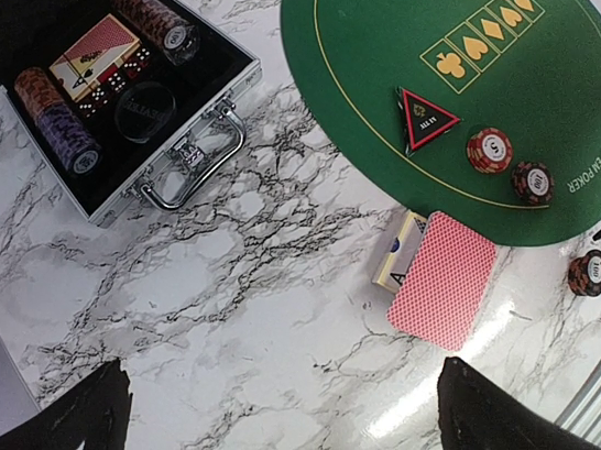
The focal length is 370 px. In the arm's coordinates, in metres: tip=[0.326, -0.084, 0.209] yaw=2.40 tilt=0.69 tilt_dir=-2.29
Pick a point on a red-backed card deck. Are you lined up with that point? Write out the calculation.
Red-backed card deck: at (443, 278)
Where the gripper would land if it went straight down: (289, 323)
Error right in the picture ≈ 0.118 m
Error up in the picture ≈ 0.030 m
Picture right, in the arm's axes = (cos(yaw), sin(yaw)) = (cos(2.40), sin(2.40)) = (-0.737, 0.675)
Picture up, in the arm's axes = (-sin(yaw), cos(yaw)) = (-0.675, -0.737)
Move = error right * picture right + error up * picture up = 0.118 * (-0.737, 0.675) + 0.030 * (-0.675, -0.737) = (-0.107, 0.058) m
Target = tip + move = (0.326, -0.084) + (-0.107, 0.058) = (0.219, -0.026) m
Distance to move = sqrt((-0.107)^2 + 0.058^2) = 0.122 m
Lined up (within 0.02 m)? 0.122 >= 0.02, so no
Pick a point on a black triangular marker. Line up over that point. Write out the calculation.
Black triangular marker: at (425, 120)
Where the gripper would land if it went straight down: (289, 323)
Error right in the picture ≈ 0.129 m
Error up in the picture ≈ 0.171 m
Picture right, in the arm's axes = (cos(yaw), sin(yaw)) = (cos(2.40), sin(2.40)) = (-0.737, 0.675)
Picture up, in the arm's axes = (-sin(yaw), cos(yaw)) = (-0.675, -0.737)
Move = error right * picture right + error up * picture up = 0.129 * (-0.737, 0.675) + 0.171 * (-0.675, -0.737) = (-0.210, -0.039) m
Target = tip + move = (0.326, -0.084) + (-0.210, -0.039) = (0.116, -0.123) m
Distance to move = sqrt((-0.210)^2 + (-0.039)^2) = 0.214 m
Already lined up (within 0.02 m)? 0.214 >= 0.02, so no
